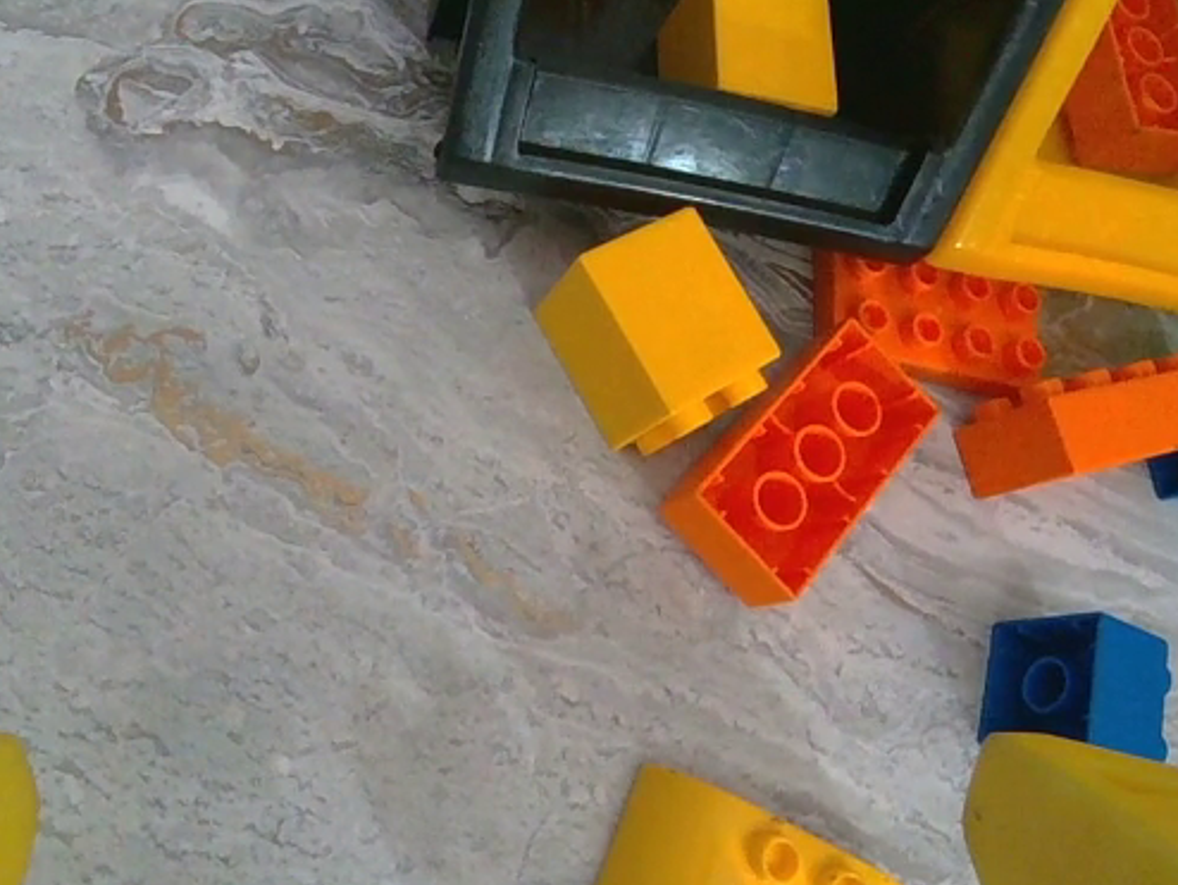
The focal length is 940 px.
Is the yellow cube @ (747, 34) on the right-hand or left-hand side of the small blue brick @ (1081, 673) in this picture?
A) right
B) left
B
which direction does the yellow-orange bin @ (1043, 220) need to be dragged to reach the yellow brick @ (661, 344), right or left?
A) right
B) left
B
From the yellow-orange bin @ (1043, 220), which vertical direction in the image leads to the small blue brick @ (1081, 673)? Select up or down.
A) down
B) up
A
